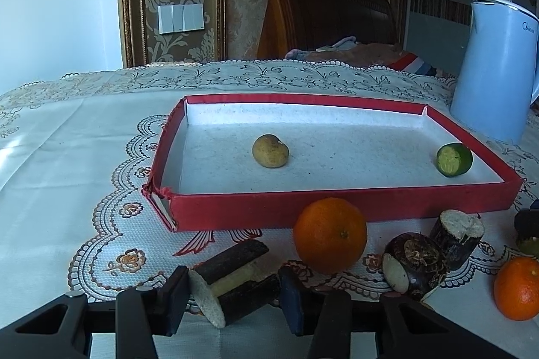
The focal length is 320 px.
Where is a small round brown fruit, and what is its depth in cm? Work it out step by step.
Pixel: (271, 154)
Opposite edges: (256, 139), (283, 165)
Apparent size = √((283 - 256)² + (165 - 139)²) = 37 px
Physical size ≈ 3.1 cm
Depth = focal length × physical size / apparent size = 320 × 3.1 / 37 = 26.8 cm
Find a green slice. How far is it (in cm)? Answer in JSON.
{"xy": [454, 158], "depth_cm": 25.1}
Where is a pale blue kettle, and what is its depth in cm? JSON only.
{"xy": [494, 73], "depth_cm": 34.3}
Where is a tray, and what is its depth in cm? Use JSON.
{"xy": [368, 152], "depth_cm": 29.8}
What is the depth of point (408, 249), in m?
0.158
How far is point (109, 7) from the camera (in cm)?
69.8
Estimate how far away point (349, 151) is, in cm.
29.8
